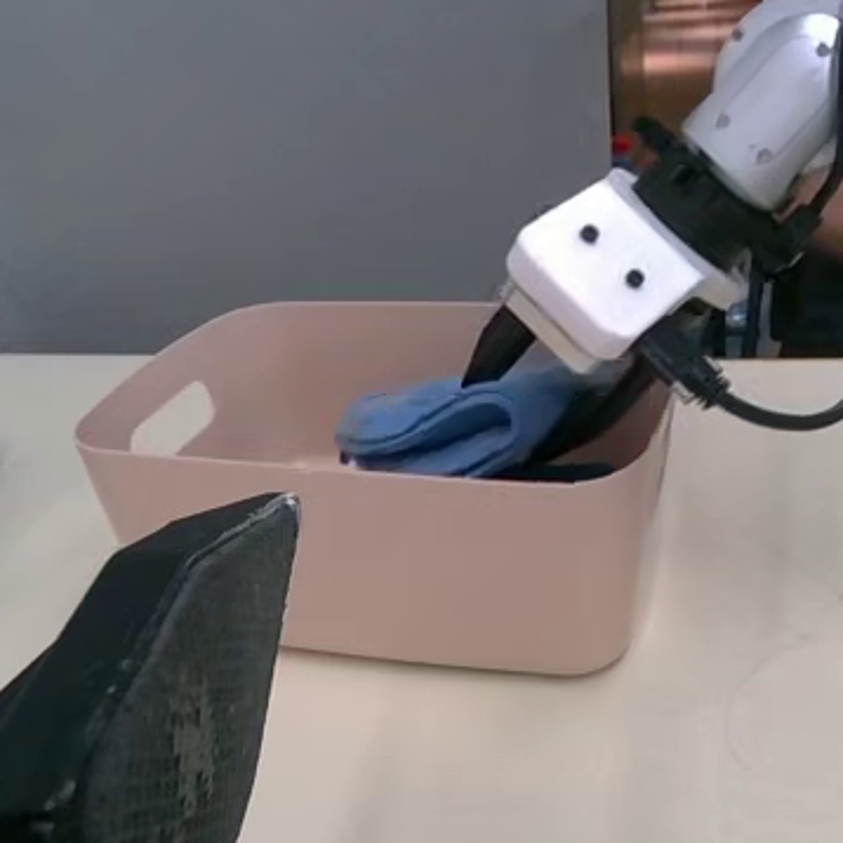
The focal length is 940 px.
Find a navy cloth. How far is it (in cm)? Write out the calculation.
Pixel: (439, 427)
Edges: (337, 444), (562, 416)
Apparent size = √((562 - 337)² + (444 - 416)²) = 227 px
Physical size ≈ 9.2 cm
Depth = focal length × physical size / apparent size = 940 × 9.2 / 227 = 38.1 cm
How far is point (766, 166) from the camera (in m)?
0.30
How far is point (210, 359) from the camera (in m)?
0.46
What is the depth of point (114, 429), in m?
0.40
